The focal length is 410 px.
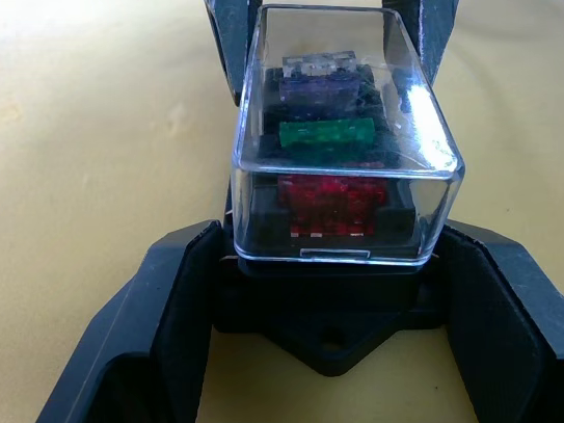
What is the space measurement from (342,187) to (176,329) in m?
0.038

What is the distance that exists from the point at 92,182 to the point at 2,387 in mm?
66

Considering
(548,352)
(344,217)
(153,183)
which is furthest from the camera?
(153,183)

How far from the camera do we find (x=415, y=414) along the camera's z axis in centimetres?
8.7

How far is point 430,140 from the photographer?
0.265 feet

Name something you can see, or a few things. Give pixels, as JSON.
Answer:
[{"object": "clear cover", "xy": [423, 127]}]

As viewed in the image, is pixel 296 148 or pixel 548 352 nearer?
pixel 548 352

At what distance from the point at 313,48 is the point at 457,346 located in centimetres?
7.5

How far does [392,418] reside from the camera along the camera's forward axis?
87 mm

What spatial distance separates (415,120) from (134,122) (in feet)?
0.374

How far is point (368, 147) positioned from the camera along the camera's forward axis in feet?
0.271

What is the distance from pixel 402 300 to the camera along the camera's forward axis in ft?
0.272

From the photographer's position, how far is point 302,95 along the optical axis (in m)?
0.101

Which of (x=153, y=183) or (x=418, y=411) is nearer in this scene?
(x=418, y=411)

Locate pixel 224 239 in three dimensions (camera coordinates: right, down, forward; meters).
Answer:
(-0.012, 0.006, 0.092)

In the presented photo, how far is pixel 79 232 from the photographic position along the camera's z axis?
12.0 centimetres

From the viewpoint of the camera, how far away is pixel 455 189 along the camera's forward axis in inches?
3.07

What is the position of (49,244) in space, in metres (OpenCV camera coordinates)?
(-0.065, 0.009, 0.117)
